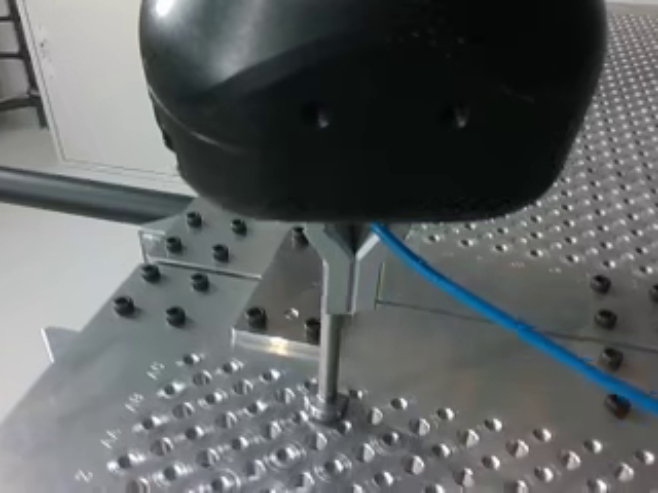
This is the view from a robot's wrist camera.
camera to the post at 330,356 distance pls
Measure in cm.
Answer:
25.3 centimetres
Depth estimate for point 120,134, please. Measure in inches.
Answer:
69.6 inches
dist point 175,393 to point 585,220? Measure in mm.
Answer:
283 millimetres
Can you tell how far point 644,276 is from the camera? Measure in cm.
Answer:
36.3 centimetres
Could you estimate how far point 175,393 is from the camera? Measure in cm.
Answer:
27.7 centimetres
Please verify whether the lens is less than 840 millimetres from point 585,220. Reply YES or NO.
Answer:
YES
